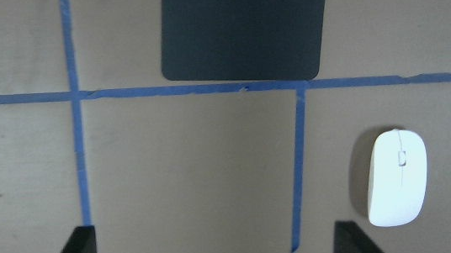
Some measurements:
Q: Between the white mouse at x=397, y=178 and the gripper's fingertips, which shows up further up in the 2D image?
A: The white mouse at x=397, y=178
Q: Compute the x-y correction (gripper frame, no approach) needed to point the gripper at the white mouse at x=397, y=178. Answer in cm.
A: 21.3 cm to the right / 6.2 cm down
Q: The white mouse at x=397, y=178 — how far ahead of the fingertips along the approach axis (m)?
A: About 0.247 m
